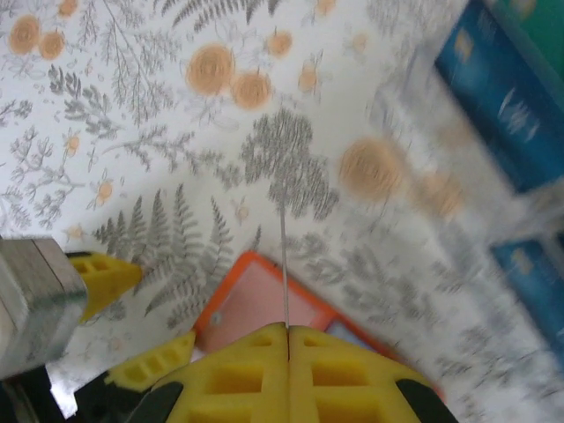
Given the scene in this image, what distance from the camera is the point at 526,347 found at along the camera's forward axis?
0.610 feet

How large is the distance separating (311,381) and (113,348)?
0.253 meters

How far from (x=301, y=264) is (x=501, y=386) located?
0.429ft

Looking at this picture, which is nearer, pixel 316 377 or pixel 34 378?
pixel 316 377

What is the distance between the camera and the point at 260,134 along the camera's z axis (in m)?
0.247

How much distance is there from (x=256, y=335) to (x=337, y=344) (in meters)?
0.019

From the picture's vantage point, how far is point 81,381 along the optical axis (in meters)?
0.268

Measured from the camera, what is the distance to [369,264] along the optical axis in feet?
0.705

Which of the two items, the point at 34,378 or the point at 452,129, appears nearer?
the point at 34,378

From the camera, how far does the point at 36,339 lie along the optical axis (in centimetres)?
13.4

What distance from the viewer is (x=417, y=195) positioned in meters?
0.211

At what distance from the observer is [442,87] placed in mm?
213

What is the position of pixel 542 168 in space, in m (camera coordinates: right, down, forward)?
(0.118, -0.019, 0.155)

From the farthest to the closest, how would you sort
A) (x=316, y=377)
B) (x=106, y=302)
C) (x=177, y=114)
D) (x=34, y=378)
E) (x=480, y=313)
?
(x=177, y=114) → (x=106, y=302) → (x=480, y=313) → (x=34, y=378) → (x=316, y=377)

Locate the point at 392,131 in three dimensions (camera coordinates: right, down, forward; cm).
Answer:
(6.9, -5.1, 22.0)

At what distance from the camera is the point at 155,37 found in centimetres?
28.5

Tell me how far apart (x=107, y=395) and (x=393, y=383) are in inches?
6.13

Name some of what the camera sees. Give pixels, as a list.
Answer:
- clear tray (423, 123)
